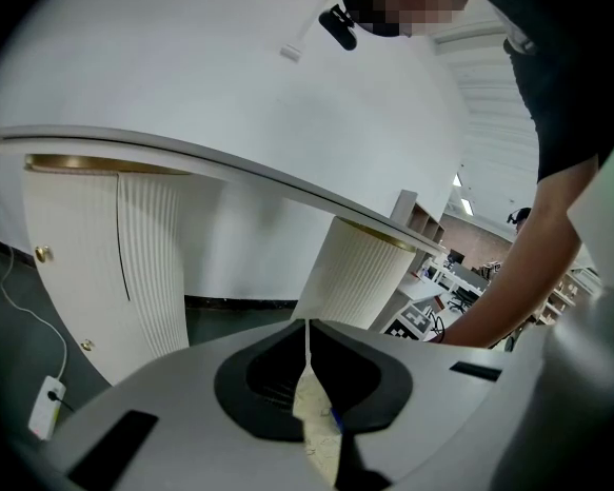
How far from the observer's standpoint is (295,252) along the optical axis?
87.1cm

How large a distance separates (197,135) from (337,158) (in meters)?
0.62

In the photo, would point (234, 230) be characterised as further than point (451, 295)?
No

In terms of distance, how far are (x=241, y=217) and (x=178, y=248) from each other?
38.5cm

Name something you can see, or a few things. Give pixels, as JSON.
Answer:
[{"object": "power strip", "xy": [46, 408]}]

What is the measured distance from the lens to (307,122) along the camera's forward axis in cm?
59.0

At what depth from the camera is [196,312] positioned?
738 millimetres

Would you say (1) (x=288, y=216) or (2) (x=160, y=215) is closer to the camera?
(2) (x=160, y=215)

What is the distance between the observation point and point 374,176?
2.809ft

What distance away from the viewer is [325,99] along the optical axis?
0.57 m

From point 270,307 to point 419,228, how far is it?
1275 millimetres

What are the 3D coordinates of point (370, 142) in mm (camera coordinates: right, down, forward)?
(348, -565, 749)

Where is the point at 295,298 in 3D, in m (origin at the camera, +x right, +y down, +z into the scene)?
(-0.077, 0.358, 1.037)

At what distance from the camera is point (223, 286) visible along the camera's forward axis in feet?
2.57

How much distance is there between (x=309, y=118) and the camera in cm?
58.5

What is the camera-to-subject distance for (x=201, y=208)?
581 millimetres

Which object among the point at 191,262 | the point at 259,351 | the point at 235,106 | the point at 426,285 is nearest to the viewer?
the point at 259,351

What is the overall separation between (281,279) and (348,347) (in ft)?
2.90
